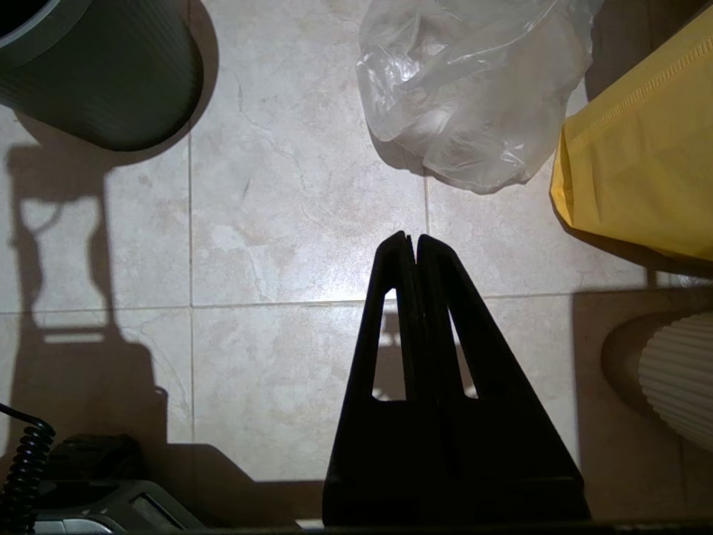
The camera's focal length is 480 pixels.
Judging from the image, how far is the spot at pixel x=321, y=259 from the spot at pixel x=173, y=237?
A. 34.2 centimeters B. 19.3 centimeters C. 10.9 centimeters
B.
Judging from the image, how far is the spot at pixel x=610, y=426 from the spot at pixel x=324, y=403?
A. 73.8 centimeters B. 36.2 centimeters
B.
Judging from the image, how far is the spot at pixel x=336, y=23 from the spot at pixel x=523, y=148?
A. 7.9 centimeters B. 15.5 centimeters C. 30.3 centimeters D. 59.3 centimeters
C.
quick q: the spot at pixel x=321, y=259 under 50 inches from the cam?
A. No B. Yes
B.
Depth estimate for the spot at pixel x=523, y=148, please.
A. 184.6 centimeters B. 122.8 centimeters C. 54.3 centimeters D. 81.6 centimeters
C.
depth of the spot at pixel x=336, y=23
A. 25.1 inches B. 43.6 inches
A.
